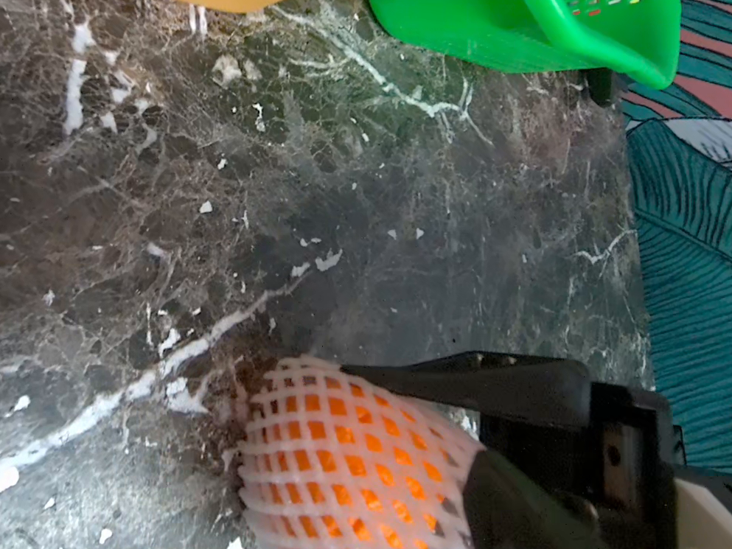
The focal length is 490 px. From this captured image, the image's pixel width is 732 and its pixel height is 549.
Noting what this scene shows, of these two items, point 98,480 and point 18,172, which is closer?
point 18,172

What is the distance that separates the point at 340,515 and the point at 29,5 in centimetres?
18.8

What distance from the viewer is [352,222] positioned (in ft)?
0.90

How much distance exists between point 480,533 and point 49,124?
15.5 cm

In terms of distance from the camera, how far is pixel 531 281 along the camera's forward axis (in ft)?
1.49

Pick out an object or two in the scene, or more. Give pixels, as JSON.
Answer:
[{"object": "white foam-mesh net", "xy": [335, 457]}]

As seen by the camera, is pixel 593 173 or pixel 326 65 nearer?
pixel 326 65

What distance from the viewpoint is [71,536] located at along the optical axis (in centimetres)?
15.4

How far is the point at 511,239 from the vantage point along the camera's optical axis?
1.404 ft

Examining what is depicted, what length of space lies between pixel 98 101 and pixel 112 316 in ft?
0.24

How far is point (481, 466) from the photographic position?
0.11m

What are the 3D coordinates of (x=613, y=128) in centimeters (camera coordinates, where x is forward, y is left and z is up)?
(65.3, -26.7, 16.1)

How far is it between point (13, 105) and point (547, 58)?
1.015ft

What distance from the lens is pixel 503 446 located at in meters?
0.24

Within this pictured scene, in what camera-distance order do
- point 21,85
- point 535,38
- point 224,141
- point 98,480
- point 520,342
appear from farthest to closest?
1. point 520,342
2. point 535,38
3. point 224,141
4. point 98,480
5. point 21,85

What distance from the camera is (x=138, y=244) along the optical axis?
0.17 m

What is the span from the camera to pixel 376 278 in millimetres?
289

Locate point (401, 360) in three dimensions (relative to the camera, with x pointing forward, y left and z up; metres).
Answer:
(0.307, -0.015, -0.044)
